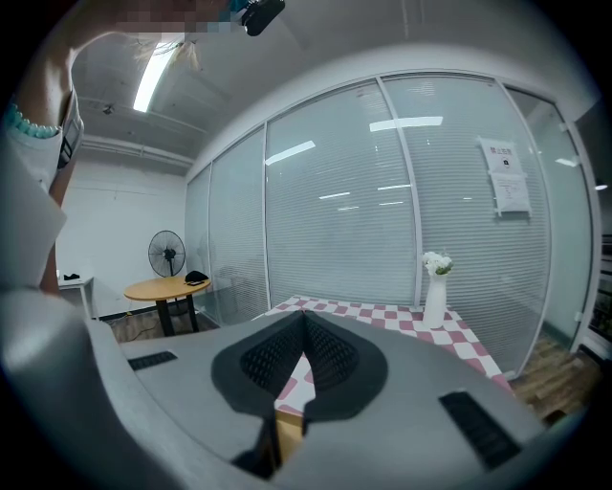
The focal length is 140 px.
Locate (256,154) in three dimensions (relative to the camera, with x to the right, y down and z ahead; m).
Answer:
(-0.501, -0.863, 1.243)

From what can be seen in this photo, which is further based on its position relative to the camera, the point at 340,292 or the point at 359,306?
the point at 340,292

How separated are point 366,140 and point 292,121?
71.7 centimetres

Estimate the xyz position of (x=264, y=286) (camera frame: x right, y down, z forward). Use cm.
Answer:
(-38.2, 38.6, 120.7)

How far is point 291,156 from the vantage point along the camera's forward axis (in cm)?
105.4

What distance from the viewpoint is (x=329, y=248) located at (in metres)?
0.927

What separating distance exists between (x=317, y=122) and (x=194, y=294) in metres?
3.096

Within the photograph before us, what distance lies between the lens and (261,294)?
1.230m

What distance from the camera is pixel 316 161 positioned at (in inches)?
37.56

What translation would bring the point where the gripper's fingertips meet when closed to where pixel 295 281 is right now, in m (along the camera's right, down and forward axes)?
(-0.090, 0.241, 0.953)

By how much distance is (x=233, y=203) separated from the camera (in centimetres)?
140.2

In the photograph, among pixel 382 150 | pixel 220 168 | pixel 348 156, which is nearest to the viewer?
pixel 382 150

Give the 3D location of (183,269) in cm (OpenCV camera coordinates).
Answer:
(-235.3, 50.4, 220.2)

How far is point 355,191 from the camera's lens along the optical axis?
32.95 inches

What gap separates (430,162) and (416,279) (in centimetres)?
67.4

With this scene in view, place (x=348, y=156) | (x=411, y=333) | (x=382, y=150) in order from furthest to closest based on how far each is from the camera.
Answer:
1. (x=348, y=156)
2. (x=382, y=150)
3. (x=411, y=333)

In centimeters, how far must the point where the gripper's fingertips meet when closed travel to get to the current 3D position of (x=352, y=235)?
80.3

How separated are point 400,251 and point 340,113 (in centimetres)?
105.0

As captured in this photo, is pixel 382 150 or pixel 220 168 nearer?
pixel 382 150

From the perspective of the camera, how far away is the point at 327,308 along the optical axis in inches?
30.87

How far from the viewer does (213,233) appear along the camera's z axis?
1.619 meters

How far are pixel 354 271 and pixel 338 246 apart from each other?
0.594 feet

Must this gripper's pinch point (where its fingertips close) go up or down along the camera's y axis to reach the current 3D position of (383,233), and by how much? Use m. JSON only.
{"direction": "up", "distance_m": 0.103}

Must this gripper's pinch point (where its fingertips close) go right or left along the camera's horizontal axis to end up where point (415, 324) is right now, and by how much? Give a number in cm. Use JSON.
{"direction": "right", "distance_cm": 47.5}

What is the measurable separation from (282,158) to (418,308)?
4.617 ft

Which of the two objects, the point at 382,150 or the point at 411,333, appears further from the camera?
the point at 382,150

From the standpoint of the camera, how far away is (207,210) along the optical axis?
5.559 feet
